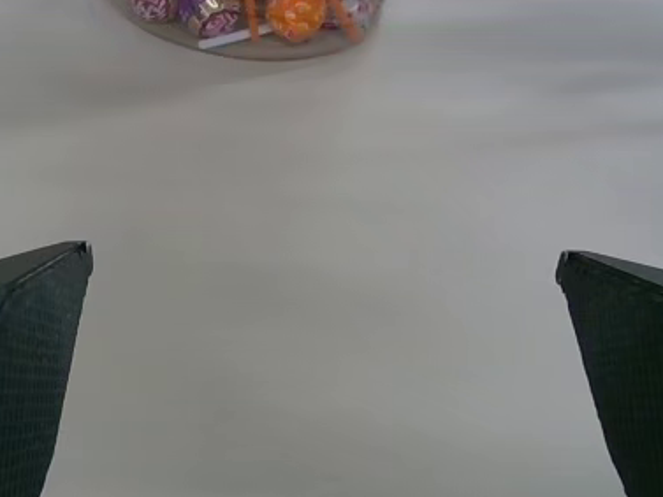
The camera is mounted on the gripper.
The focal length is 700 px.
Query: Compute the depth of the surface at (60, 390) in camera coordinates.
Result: Estimated at 88 millimeters.
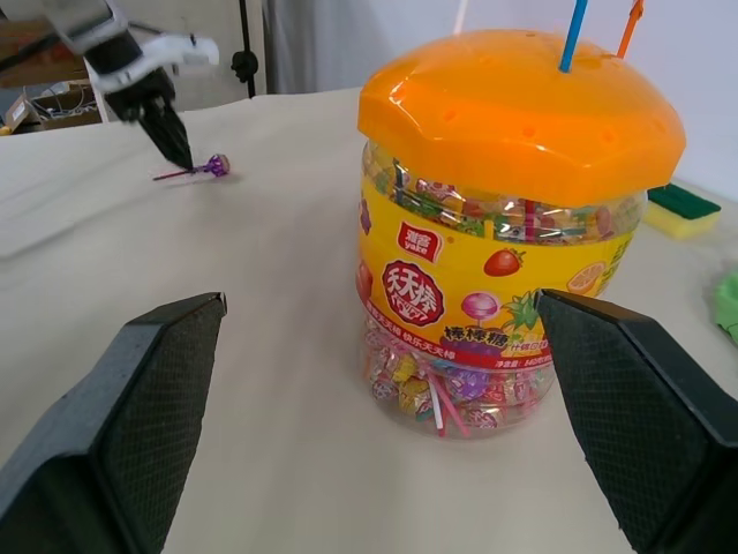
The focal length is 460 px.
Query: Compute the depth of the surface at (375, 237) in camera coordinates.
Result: Estimated at 228 millimeters.
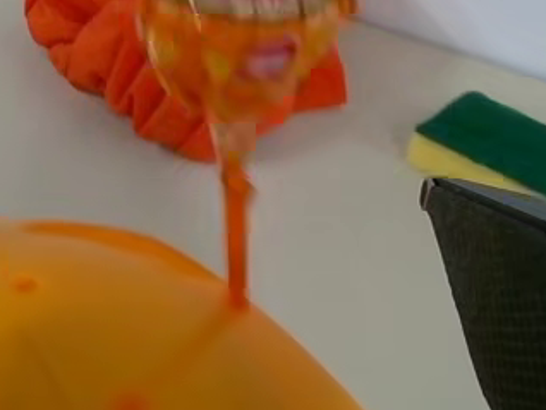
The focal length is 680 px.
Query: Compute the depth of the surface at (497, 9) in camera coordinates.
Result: Estimated at 535 millimeters.
